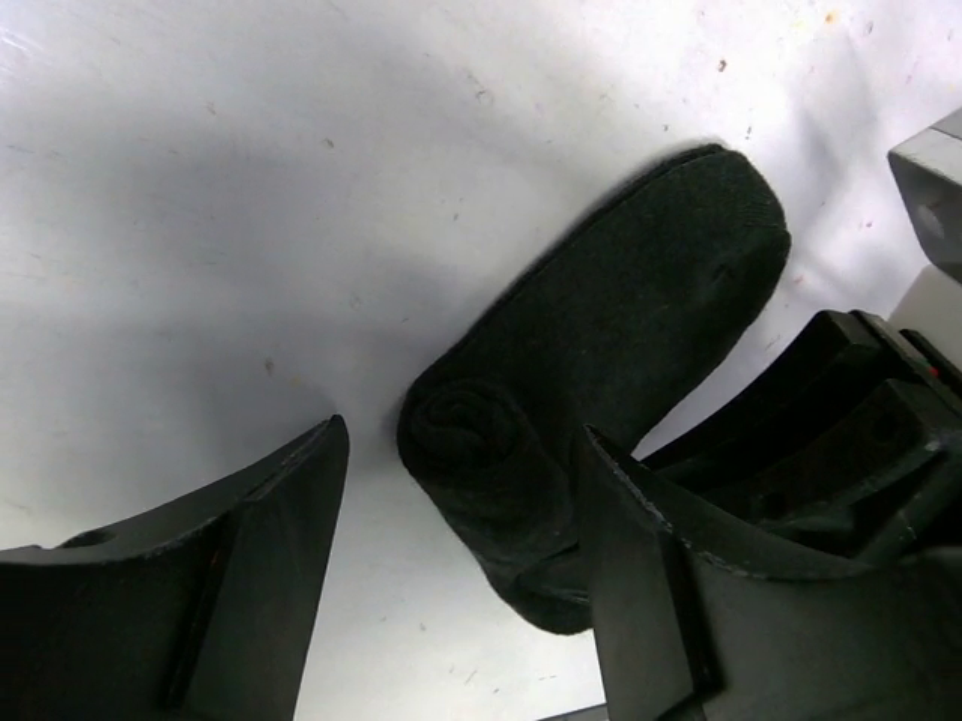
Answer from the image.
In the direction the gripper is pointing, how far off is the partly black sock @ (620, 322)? About 0.043 meters
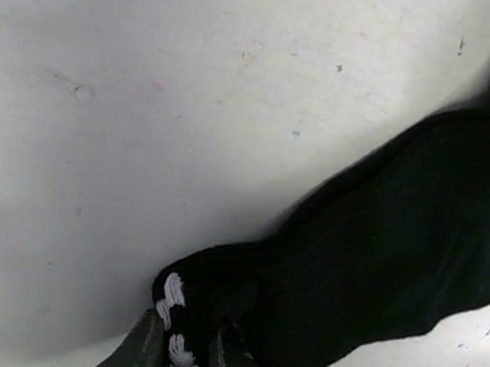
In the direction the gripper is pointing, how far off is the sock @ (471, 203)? About 0.039 meters
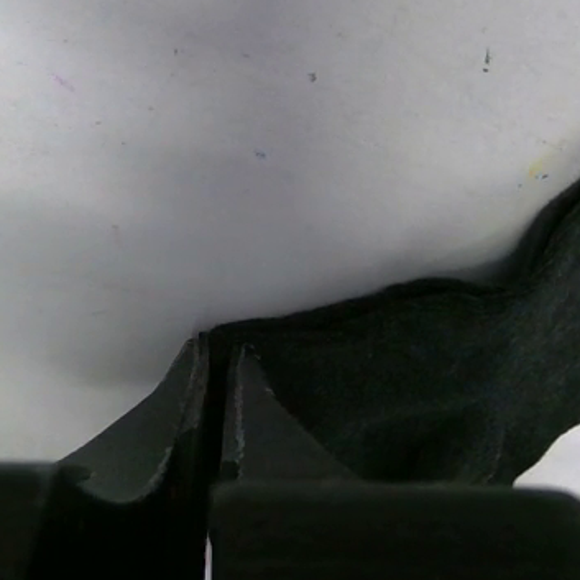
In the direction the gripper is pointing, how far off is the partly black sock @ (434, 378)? About 0.010 meters
